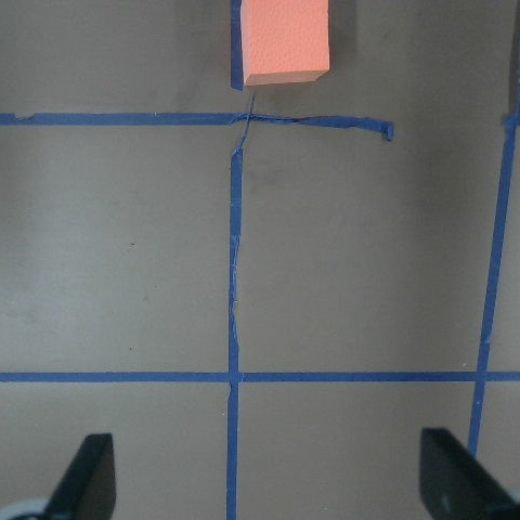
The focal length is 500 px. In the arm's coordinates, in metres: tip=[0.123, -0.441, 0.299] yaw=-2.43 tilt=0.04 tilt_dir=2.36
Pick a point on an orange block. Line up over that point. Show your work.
Orange block: pixel (285, 49)
Where the gripper would land: (239, 273)
Gap right in the image ≈ 0.034 m
Gap up in the image ≈ 0.177 m
Image right, in the arm's axes = (cos(yaw), sin(yaw)) = (cos(-2.43), sin(-2.43)) = (-0.757, -0.653)
Image up, in the arm's axes = (-sin(yaw), cos(yaw)) = (0.653, -0.757)
Move = gap right · image right + gap up · image up = 0.034 · (-0.757, -0.653) + 0.177 · (0.653, -0.757) = (0.090, -0.156) m
New position = tip + move = (0.123, -0.441) + (0.090, -0.156) = (0.213, -0.597) m
Length of the move = √(0.090² + (-0.156)²) = 0.180 m
Already lined up (within 0.02 m)? 0.180 ≥ 0.02, so no
